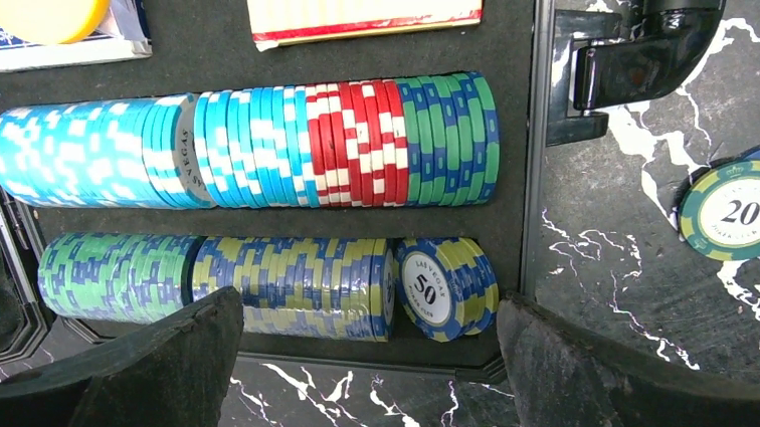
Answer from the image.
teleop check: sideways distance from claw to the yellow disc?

9.1 centimetres to the left

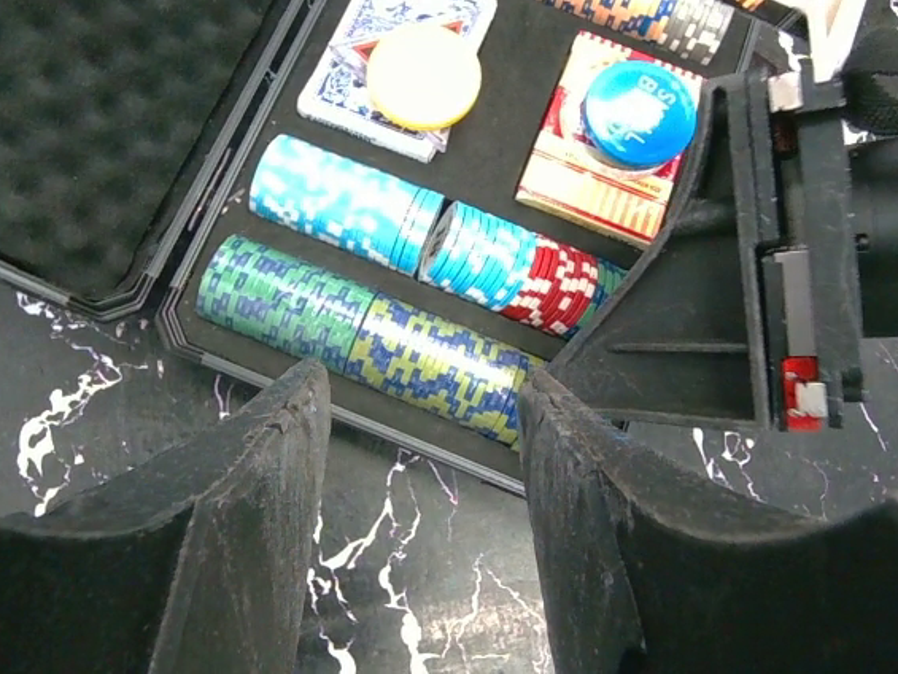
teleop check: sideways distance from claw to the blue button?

9.3 centimetres to the right

